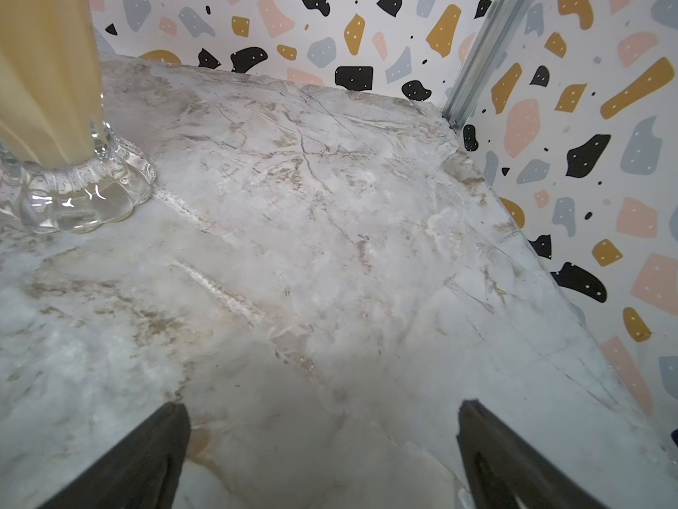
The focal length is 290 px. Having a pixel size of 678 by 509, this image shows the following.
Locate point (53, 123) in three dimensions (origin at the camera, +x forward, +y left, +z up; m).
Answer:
(0.138, 0.147, 0.063)

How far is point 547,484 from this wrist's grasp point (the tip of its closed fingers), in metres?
0.059

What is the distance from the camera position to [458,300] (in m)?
0.220

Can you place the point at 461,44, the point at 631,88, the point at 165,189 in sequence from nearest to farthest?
1. the point at 165,189
2. the point at 631,88
3. the point at 461,44

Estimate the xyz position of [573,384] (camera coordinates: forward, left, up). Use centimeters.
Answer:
(20.1, -15.6, -8.1)

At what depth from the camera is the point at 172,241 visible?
188mm

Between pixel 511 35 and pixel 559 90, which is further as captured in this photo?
pixel 511 35

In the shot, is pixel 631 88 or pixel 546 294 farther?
pixel 631 88

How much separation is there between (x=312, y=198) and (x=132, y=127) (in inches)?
6.81

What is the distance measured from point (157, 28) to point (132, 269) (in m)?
0.326

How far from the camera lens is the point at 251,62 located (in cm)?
37.4

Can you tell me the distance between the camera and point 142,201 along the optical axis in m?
0.198

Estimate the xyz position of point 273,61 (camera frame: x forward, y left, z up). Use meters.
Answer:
(0.379, 0.090, 0.242)

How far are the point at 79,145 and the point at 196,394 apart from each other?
14.9cm

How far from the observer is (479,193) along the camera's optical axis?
0.313 m

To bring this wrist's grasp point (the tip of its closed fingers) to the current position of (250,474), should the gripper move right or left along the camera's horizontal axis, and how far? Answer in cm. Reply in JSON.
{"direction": "left", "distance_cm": 3.6}

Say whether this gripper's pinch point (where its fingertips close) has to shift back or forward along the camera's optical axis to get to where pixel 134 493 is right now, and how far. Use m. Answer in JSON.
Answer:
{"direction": "back", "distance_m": 0.026}

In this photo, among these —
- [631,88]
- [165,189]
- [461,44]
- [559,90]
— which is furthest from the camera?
[461,44]

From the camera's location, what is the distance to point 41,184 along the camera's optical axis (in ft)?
0.521

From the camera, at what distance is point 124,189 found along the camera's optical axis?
0.186 m

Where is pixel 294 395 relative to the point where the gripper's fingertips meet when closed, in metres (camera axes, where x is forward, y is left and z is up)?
(0.057, 0.019, -0.020)

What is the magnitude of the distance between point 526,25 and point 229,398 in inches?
19.43

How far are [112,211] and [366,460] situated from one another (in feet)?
0.682

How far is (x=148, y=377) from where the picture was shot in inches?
5.48

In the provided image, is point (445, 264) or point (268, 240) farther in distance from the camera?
point (445, 264)

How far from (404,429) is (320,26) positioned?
1.372 feet

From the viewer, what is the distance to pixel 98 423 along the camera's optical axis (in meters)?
0.124
